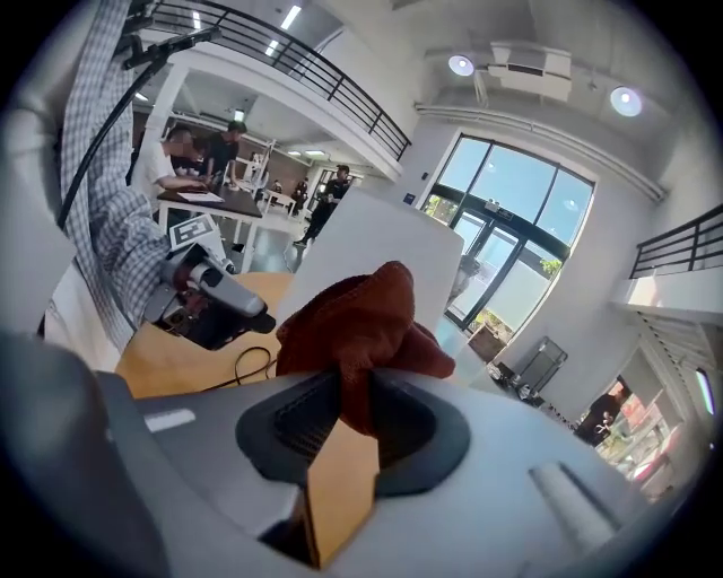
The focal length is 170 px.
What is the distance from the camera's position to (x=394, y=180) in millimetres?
4058

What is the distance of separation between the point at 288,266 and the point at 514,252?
13.096 ft

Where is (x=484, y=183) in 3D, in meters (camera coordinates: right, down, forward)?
(2.725, -2.192, 2.881)

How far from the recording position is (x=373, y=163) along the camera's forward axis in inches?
136.64

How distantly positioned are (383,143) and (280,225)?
3.243 metres

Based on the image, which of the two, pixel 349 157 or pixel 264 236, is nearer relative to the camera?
pixel 264 236

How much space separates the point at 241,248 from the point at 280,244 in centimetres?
131.9

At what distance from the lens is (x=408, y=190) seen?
383.7 centimetres

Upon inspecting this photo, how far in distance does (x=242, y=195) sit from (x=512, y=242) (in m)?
4.366

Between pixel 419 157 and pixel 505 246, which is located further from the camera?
pixel 419 157

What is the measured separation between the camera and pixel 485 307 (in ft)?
9.730

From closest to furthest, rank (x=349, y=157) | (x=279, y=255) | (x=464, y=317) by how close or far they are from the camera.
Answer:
(x=279, y=255) → (x=464, y=317) → (x=349, y=157)

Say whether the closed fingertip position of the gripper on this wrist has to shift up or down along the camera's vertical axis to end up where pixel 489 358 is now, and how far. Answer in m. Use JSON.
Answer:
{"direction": "down", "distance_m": 1.282}

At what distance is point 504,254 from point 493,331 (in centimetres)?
151.0

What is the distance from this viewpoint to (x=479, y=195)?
9.743ft

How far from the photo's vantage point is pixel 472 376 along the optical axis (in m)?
1.866

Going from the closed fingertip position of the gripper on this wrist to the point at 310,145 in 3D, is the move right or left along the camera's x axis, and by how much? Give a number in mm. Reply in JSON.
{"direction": "left", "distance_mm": 1393}

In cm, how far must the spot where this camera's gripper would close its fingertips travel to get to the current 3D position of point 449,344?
278.4

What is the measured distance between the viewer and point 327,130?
100.03 inches

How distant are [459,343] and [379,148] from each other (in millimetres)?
4323

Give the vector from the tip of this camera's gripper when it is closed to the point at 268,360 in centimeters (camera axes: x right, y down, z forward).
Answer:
(-18.9, 11.3, 22.0)

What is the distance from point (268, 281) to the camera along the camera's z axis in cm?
56.1

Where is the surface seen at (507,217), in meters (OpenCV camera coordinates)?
(2.948, -1.324, 2.597)

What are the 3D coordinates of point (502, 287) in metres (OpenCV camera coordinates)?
(2.809, 0.061, 2.754)

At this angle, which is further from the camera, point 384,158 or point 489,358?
point 384,158

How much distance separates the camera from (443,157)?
3.229 metres

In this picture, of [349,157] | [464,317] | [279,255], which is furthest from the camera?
[349,157]
